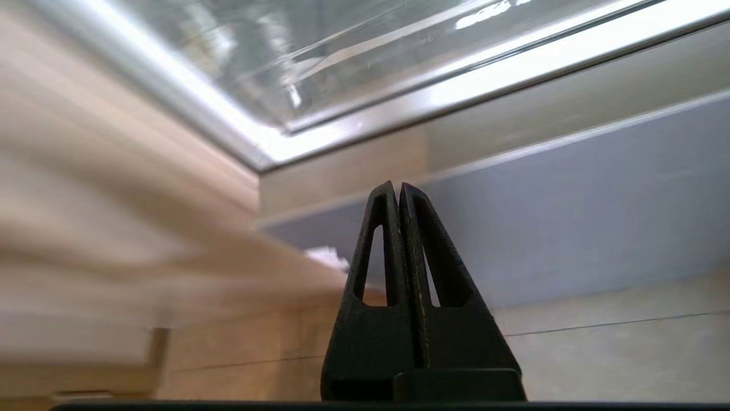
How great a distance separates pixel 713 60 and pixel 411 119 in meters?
0.221

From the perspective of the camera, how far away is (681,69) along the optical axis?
26.0 cm

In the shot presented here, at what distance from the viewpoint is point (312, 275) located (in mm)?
894

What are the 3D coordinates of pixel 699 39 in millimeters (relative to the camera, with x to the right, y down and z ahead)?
(244, -118, 261)

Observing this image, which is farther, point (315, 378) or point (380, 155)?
point (315, 378)

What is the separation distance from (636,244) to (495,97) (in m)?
0.418

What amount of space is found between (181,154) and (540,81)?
0.370 m

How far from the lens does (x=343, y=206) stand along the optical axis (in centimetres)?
35.1

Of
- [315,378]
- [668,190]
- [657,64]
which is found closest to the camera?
[657,64]

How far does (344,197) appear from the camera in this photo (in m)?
0.345

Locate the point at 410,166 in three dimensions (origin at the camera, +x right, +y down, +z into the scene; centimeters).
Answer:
(4.2, -3.3, 32.7)

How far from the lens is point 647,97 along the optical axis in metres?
0.265

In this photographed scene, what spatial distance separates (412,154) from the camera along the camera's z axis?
0.330 meters

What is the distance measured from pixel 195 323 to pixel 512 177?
1410 mm

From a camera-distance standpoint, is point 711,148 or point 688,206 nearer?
point 711,148

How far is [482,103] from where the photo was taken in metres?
0.316

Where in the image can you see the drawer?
[343,51]

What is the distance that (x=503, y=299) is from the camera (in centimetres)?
90.2
